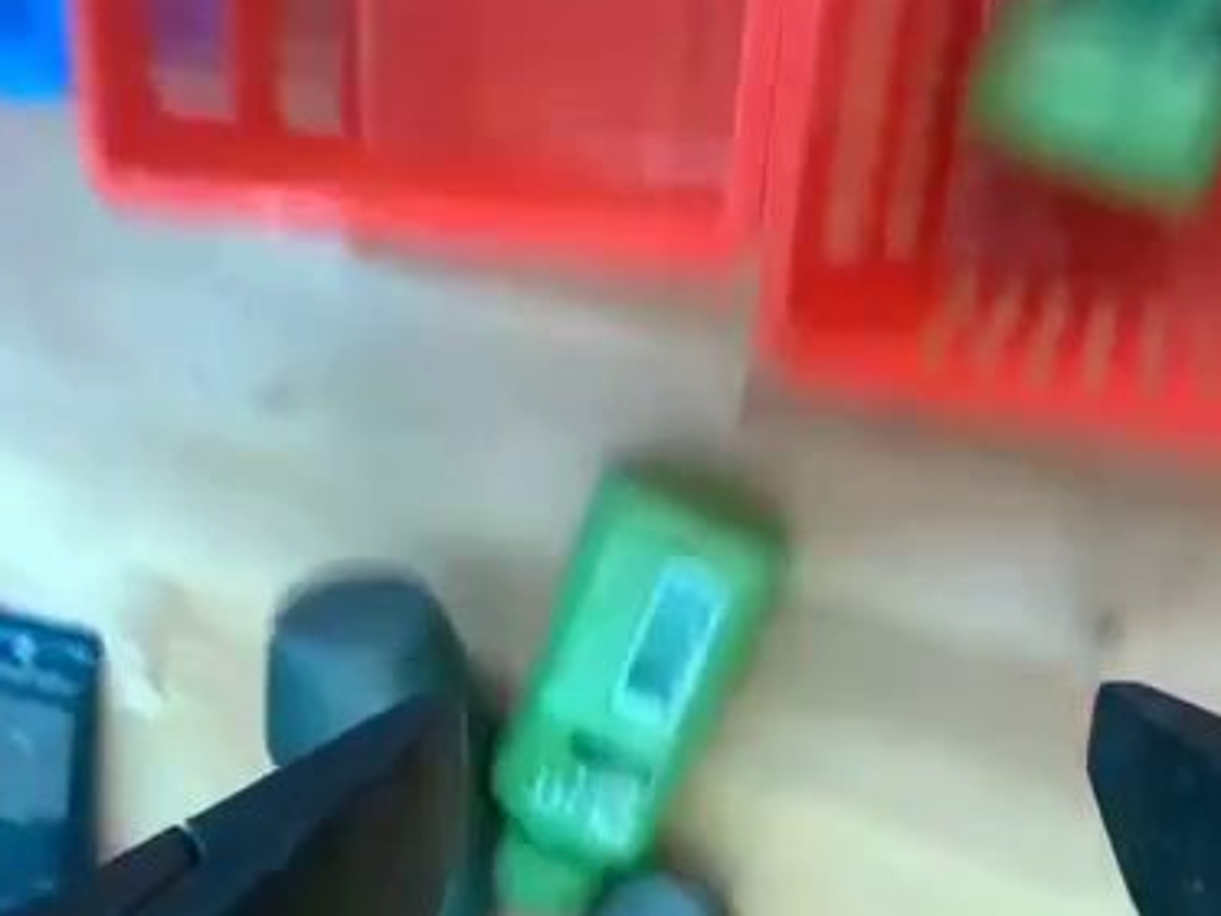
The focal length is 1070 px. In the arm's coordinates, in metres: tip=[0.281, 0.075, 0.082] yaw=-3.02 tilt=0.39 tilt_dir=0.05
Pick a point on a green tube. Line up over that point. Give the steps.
Green tube: at (636, 688)
Spot straight below the gripper: (959, 510)
Error right in the image ≈ -0.054 m
Error up in the image ≈ -0.035 m
Image right, in the arm's axes = (cos(yaw), sin(yaw)) = (cos(-3.02), sin(-3.02)) = (-0.993, -0.121)
Image up, in the arm's axes = (-sin(yaw), cos(yaw)) = (0.121, -0.993)
Move = error right · image right + error up · image up = -0.054 · (-0.993, -0.121) + (-0.035) · (0.121, -0.993) = (0.049, 0.041) m
Goal = tip + move = (0.281, 0.075) + (0.049, 0.041) = (0.330, 0.116) m
Length of the move = √(0.049² + 0.041²) = 0.064 m
Already lined up (within 0.02 m)? 0.064 ≥ 0.02, so no
